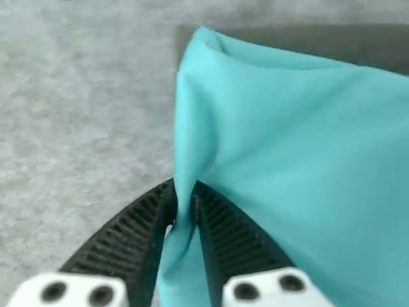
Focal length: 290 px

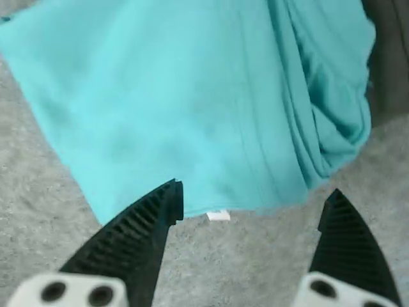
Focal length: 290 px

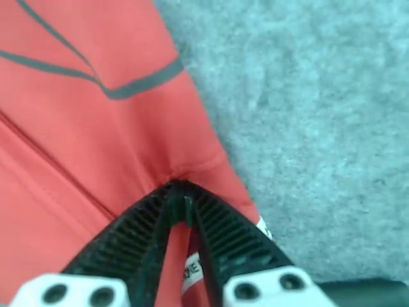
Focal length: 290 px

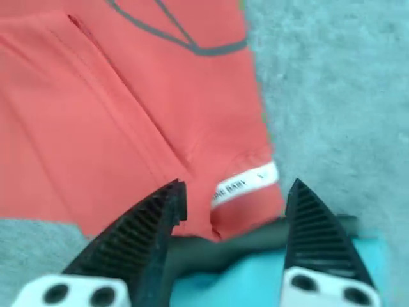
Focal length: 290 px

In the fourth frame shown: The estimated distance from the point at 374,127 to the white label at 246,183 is 0.08 m.
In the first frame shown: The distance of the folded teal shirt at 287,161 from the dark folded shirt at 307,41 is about 0.05 m.
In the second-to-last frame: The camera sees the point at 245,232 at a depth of 0.10 m.
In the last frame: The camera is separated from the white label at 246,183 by 0.18 m.
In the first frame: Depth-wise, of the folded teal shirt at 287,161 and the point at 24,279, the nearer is the folded teal shirt at 287,161.
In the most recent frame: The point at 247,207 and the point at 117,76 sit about 0.11 m from each other.
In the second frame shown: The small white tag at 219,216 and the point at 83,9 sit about 0.16 m from each other.
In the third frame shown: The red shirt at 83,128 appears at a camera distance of 0.11 m.
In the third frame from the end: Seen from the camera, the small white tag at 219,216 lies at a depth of 0.22 m.
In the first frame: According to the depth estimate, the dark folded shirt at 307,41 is 0.13 m from the camera.
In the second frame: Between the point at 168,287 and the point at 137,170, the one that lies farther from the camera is the point at 168,287.
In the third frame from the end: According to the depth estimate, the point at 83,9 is 0.16 m from the camera.
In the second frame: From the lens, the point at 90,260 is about 0.09 m away.
